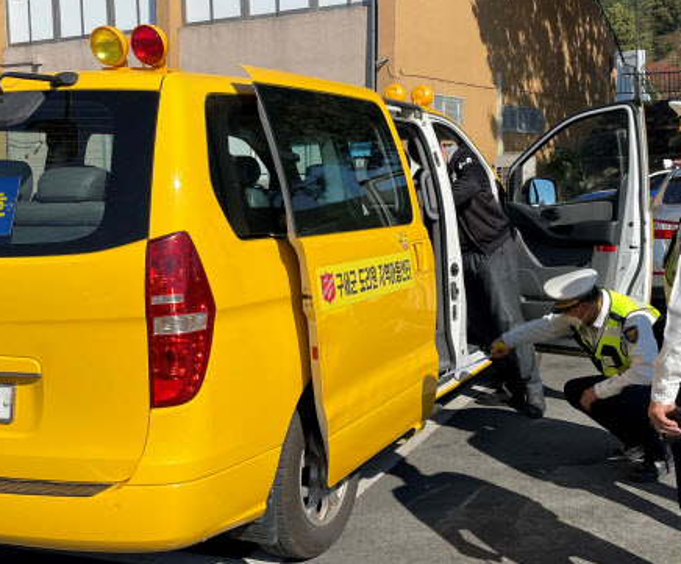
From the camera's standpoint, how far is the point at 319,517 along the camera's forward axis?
3.87 m

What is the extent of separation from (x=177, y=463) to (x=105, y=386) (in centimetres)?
33

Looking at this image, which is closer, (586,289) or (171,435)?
(171,435)

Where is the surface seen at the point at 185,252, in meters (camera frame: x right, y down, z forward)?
(-0.48, -0.09, 2.97)

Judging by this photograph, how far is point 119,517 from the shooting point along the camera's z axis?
9.78 ft

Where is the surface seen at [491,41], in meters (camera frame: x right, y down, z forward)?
(3.63, -5.79, 22.67)

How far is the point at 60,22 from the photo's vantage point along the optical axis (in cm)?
2279

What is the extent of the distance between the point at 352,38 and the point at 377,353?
52.4 ft

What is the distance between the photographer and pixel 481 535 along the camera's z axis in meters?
4.10

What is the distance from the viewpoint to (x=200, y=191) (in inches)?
122

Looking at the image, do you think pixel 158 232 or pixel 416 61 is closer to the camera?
pixel 158 232

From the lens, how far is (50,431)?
3.06 metres

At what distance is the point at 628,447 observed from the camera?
16.4ft

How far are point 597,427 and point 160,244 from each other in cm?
356

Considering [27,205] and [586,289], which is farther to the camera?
[586,289]

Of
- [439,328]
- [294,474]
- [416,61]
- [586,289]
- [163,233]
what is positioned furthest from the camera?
[416,61]

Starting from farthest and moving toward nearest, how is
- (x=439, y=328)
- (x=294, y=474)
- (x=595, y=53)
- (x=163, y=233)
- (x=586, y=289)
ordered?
(x=595, y=53) → (x=439, y=328) → (x=586, y=289) → (x=294, y=474) → (x=163, y=233)

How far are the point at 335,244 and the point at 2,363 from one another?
1.25 metres

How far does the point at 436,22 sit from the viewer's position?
20019 mm

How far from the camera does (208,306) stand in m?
3.00

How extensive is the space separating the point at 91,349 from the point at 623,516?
2.55 m

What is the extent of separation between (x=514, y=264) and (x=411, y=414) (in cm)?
196

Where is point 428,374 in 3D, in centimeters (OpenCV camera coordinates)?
(41, 43, 448)
